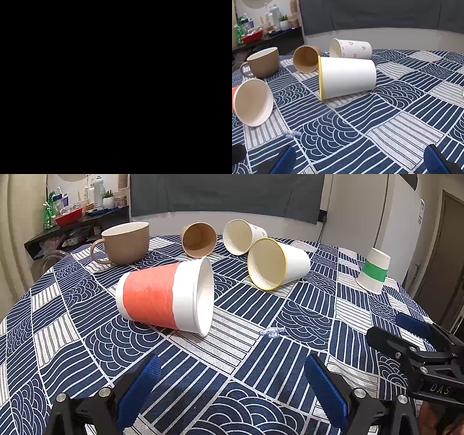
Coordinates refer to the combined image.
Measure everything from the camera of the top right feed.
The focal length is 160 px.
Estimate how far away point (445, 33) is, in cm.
83.8
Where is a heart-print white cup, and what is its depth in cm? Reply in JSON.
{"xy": [352, 49], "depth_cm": 35.1}
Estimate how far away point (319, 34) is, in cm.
101.6
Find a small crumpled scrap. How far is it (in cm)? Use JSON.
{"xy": [292, 133], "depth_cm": 20.6}
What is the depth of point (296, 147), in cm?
18.4
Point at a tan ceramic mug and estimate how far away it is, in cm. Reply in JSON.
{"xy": [264, 63], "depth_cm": 36.7}
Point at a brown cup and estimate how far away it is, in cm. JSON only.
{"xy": [305, 59], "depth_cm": 39.9}
